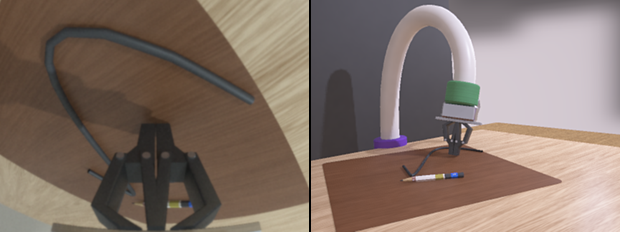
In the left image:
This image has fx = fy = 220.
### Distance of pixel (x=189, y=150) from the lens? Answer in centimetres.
Approximately 18 centimetres.

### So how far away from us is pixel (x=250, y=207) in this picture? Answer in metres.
Approximately 0.29 metres.

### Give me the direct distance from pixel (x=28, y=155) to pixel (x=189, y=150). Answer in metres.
Approximately 0.21 metres.

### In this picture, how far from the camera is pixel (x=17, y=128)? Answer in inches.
Approximately 8 inches.

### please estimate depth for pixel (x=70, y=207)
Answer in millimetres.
Approximately 475 millimetres.

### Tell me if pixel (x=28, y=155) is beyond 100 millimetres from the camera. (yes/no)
Yes.

